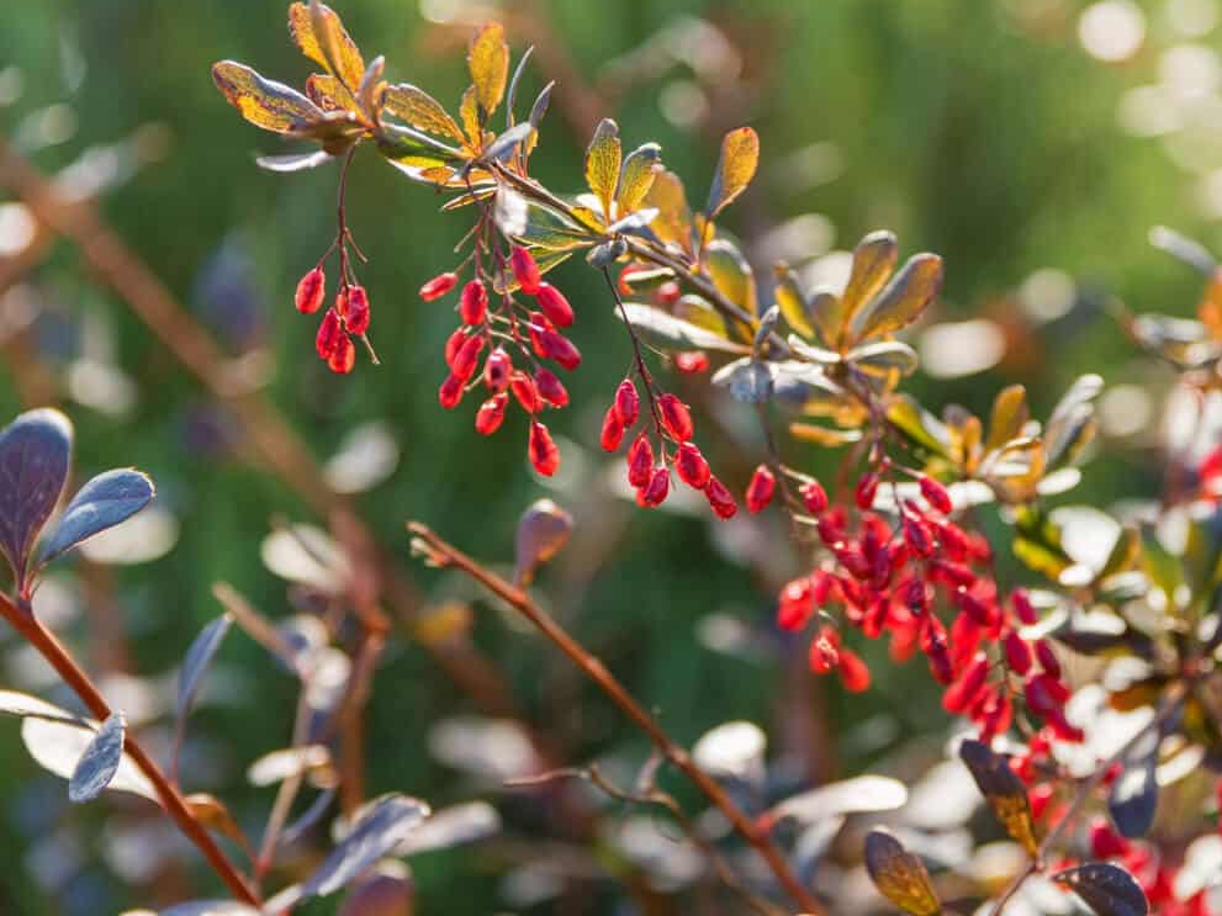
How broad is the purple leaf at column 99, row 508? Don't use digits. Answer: One centimetre.
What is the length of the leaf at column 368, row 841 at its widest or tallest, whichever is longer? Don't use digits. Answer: Three centimetres.
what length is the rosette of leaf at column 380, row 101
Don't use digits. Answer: Five centimetres.
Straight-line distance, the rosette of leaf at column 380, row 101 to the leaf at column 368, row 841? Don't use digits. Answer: Fourteen centimetres.
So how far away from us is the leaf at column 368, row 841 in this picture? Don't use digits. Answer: Forty centimetres.
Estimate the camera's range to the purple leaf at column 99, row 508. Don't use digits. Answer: Thirty-eight centimetres.
